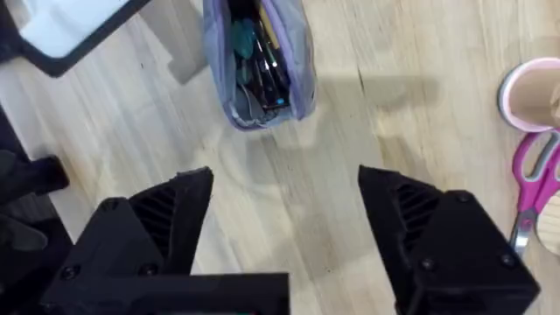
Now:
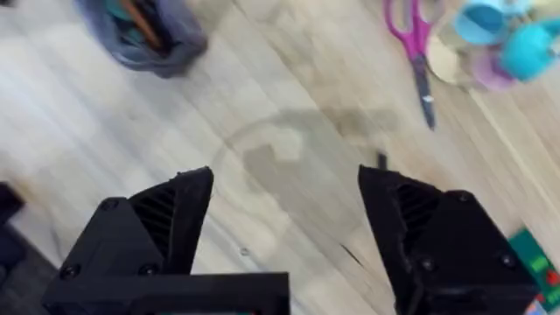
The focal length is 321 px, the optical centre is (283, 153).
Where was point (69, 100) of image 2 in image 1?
[148, 105]
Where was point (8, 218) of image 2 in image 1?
[48, 192]
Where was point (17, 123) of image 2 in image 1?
[89, 107]
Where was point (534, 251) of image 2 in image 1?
out of view
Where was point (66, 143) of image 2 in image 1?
[130, 145]
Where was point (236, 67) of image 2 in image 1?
[332, 143]
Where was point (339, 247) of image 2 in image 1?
out of view
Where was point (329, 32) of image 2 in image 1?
[447, 148]
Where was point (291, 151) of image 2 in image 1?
[349, 246]
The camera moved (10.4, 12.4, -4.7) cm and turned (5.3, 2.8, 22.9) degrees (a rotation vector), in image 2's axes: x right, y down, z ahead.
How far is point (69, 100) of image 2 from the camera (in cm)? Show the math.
Same point in image 1: (148, 105)
Lens distortion: small
Corrected for the turn = (148, 105) rotated by (-5.3, -2.8, -22.9) degrees = (127, 194)
Disparity in y = 194 - 100 = 94 px
Pixels from centre = 194 - 153 = 41 px
Depth = (focal length · move down - pixels from centre · move ahead) / disparity = (321 · 12.4 - 41 · (-4.7)) / 94 = (3980.4 - (-192.7)) / 94 = 4173.1 / 94 = 44.4 cm
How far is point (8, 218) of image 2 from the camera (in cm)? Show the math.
Same point in image 1: (48, 192)
Lens distortion: small
Corrected for the turn = (48, 192) rotated by (-5.3, -2.8, -22.9) degrees = (58, 322)
Disparity in y = 322 - 218 = 104 px
Pixels from centre = 322 - 153 = 169 px
Depth = (focal length · move down - pixels from centre · move ahead) / disparity = (321 · 12.4 - 169 · (-4.7)) / 104 = (3980.4 - (-794.3)) / 104 = 4774.7 / 104 = 45.9 cm
